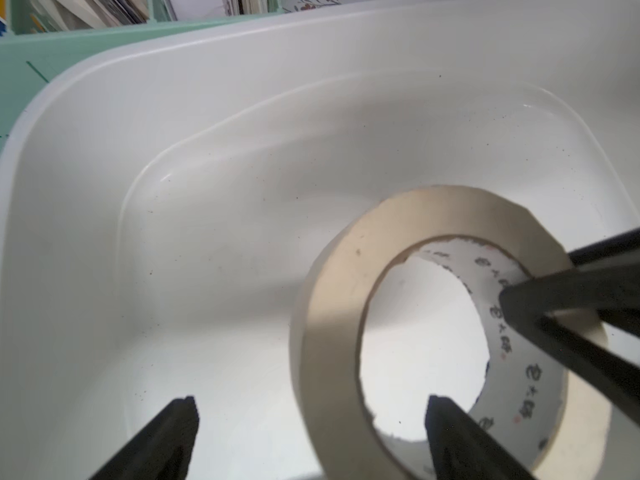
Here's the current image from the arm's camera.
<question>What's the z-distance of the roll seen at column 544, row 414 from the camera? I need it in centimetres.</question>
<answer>About 11.7 centimeters</answer>
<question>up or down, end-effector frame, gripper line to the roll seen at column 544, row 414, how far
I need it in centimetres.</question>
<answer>2.1 centimeters down</answer>
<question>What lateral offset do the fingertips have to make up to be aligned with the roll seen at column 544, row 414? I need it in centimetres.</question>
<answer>9.8 centimeters right</answer>
